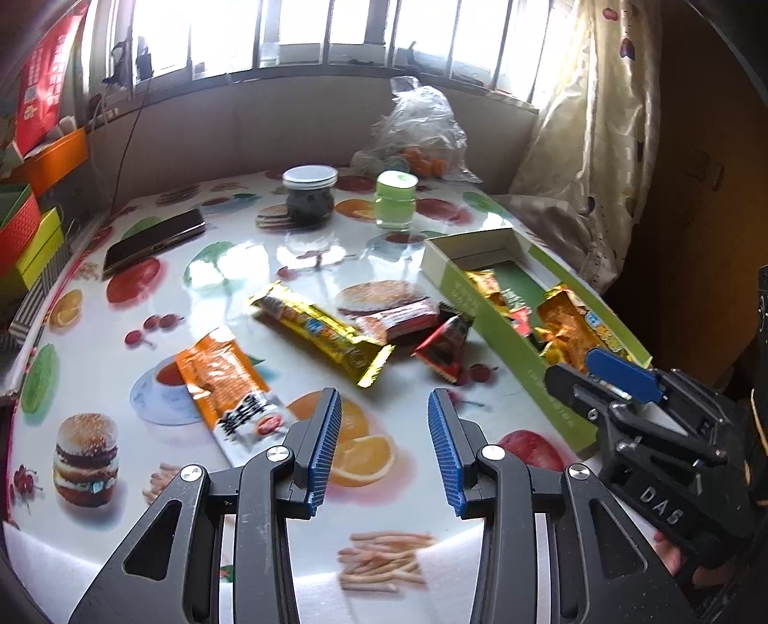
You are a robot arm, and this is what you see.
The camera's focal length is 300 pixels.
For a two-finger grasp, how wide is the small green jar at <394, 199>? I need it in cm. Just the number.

5.1

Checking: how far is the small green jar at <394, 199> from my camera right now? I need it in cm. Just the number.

34.1

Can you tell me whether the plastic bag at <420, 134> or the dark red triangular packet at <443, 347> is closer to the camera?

dark red triangular packet

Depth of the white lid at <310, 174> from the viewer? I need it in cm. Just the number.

34.0

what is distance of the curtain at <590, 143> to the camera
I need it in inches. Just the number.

18.3

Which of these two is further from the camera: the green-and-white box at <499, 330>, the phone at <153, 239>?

phone

